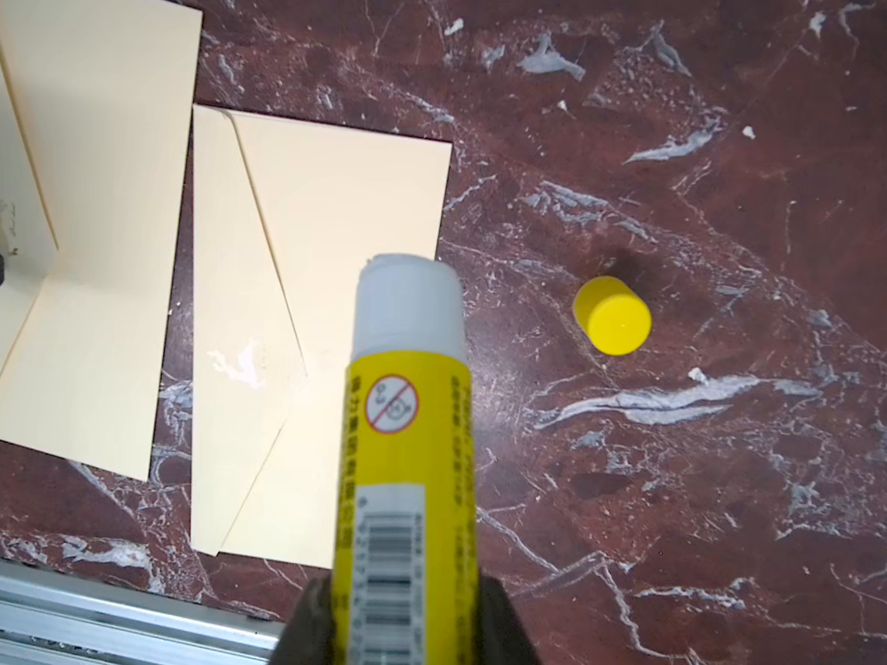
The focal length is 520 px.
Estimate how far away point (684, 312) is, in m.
0.235
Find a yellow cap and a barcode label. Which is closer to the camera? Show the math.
Yellow cap: pixel (615, 321), depth ≈ 21.3 cm
Barcode label: pixel (388, 588), depth ≈ 7.7 cm
Compare the depths: 7.7 < 21.3
Answer: barcode label
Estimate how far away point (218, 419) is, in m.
0.267
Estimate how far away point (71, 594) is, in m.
0.312
